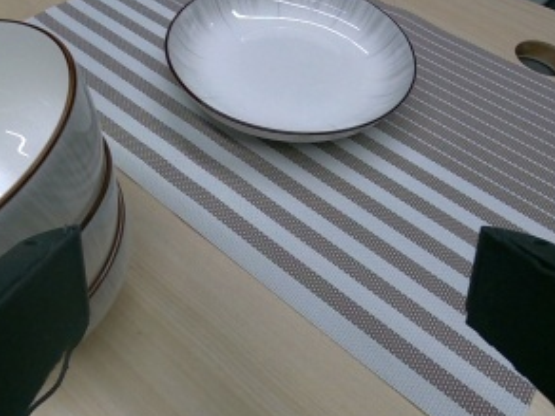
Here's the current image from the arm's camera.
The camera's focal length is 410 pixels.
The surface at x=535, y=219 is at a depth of 28.2 cm.
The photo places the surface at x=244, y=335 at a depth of 21.6 cm.
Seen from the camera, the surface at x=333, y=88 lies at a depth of 32.0 cm.
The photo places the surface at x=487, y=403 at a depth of 21.4 cm.
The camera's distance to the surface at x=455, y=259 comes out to 25.8 cm.
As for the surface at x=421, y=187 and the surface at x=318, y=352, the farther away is the surface at x=421, y=187.
